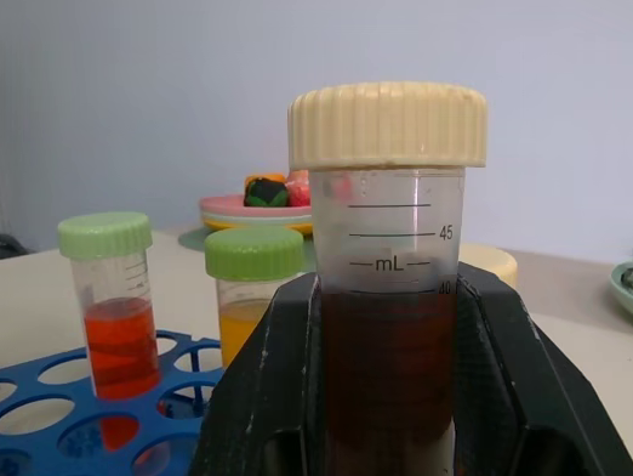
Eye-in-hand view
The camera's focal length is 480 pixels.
Camera-wise, the spot at pixel (186, 423) or the spot at pixel (406, 249), which is closer? Answer: the spot at pixel (406, 249)
Checking: how far is the spot at pixel (420, 174) from my camera right now in cm? Answer: 7.3 centimetres
Could you estimate how far the spot at pixel (415, 448) is from the camera in cm? Answer: 8.3 centimetres
What distance separates the spot at pixel (406, 249) from the spot at pixel (62, 448) in cm? Answer: 15.9 centimetres
